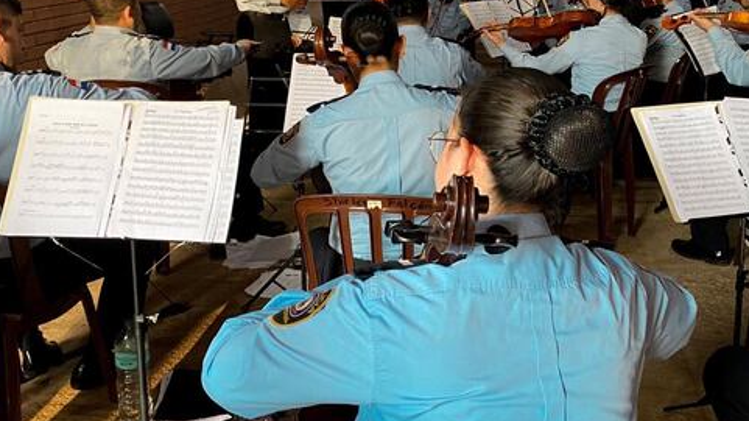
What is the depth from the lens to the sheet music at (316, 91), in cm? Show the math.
Edges: (296, 54), (296, 123)
Real size across the view ≈ 24.6 cm
Apparent size = 123 - 54 = 69 px
Focal length ≈ 810 px
Distance = focal length * real size / apparent size = 810 * 24.6 / 69 = 288.8 cm
